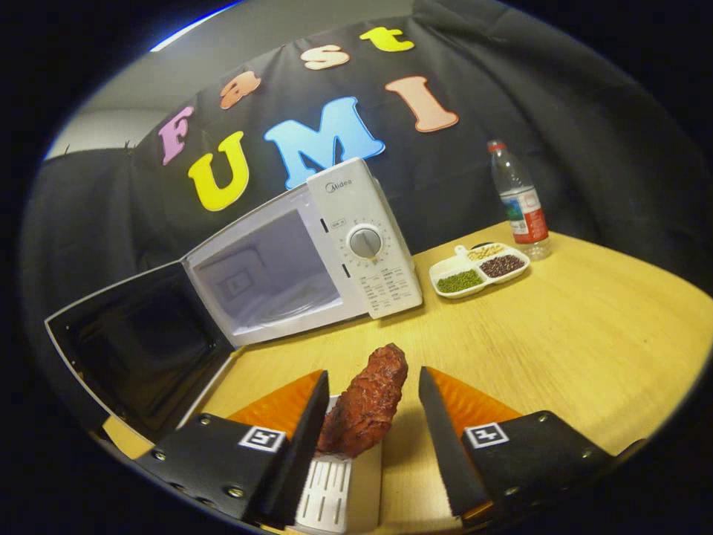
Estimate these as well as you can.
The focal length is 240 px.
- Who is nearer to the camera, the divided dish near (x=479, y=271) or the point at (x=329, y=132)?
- The divided dish near (x=479, y=271) sits closer.
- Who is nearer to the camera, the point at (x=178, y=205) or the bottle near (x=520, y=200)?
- The bottle near (x=520, y=200) sits closer.
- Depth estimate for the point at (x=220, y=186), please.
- It's about 78.4 centimetres away.
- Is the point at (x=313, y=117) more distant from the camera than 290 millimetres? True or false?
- True
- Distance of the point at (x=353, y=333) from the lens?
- Its depth is about 34.8 centimetres.
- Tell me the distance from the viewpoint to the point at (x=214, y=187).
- Roughly 78.7 centimetres from the viewpoint.
